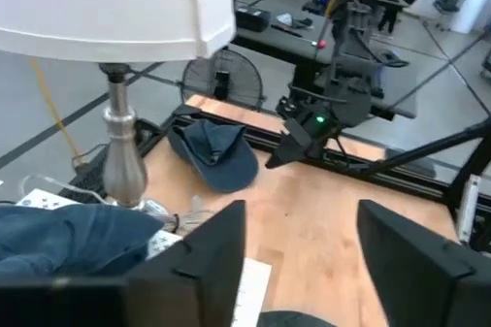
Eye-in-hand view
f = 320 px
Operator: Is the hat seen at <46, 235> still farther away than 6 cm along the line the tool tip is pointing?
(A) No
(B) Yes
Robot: B
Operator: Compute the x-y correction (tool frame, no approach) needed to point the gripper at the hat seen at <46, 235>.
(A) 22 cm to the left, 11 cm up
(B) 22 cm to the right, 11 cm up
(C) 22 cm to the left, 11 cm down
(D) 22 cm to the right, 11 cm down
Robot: C
